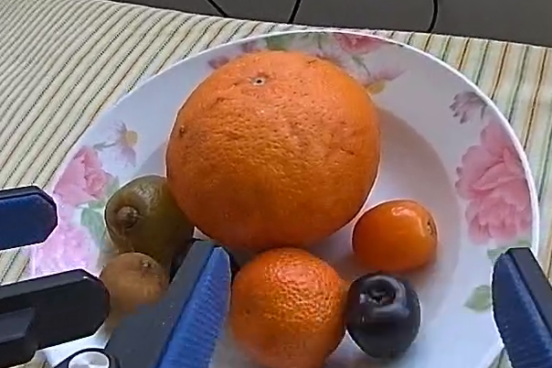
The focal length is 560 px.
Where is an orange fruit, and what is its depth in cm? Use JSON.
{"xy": [273, 140], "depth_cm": 15.8}
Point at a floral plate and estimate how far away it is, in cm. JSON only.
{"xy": [451, 152], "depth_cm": 19.8}
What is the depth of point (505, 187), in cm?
17.7
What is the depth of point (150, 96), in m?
0.228
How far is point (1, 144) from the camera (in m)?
0.262
